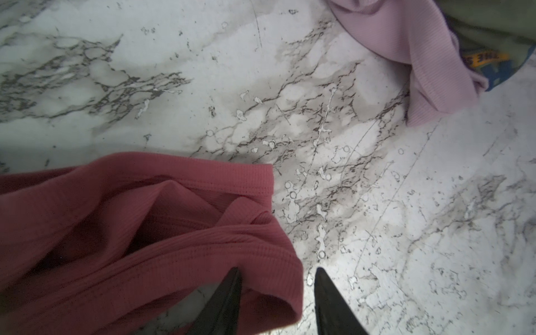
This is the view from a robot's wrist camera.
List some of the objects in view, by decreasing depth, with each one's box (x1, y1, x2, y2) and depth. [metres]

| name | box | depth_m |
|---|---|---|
| pink ribbed garment | [328, 0, 488, 126] | 0.139 |
| red ribbed garment | [0, 152, 303, 335] | 0.092 |

